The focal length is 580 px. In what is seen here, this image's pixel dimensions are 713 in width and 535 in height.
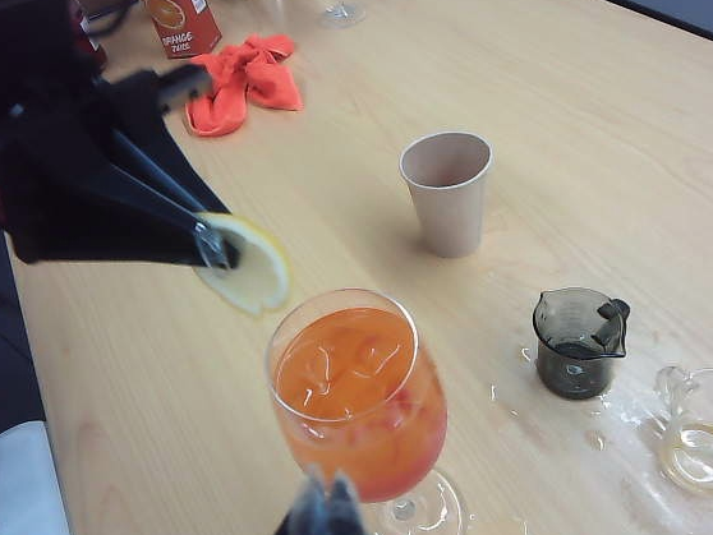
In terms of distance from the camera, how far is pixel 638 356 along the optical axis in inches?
16.64

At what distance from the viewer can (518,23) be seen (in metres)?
0.774

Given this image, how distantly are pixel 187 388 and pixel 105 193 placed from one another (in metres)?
0.309

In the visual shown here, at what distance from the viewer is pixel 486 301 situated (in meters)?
0.483

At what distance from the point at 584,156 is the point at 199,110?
1.529 ft

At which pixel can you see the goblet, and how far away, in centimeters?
(352, 369), 25.0 centimeters

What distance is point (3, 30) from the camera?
8.03 inches

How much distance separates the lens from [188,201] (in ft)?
0.731

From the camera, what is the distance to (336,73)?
0.778 m

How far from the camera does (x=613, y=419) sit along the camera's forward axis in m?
0.396

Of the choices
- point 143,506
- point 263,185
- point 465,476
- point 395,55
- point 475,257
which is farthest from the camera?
point 395,55

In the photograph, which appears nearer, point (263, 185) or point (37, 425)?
point (37, 425)

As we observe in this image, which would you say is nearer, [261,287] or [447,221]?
[261,287]

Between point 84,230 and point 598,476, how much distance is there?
33.4 centimetres

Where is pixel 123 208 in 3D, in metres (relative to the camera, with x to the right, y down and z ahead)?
(-0.083, -0.021, 0.213)

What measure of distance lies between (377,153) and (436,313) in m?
0.234

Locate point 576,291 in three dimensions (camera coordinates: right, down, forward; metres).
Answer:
(0.154, 0.017, 0.400)

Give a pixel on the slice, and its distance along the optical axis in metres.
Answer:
(251, 268), 0.222 metres

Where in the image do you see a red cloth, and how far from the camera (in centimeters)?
(242,82), 76.5 centimeters

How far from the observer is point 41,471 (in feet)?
1.477

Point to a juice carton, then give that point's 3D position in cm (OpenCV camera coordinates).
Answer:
(173, 4), at (-24.7, -35.6, 80.0)
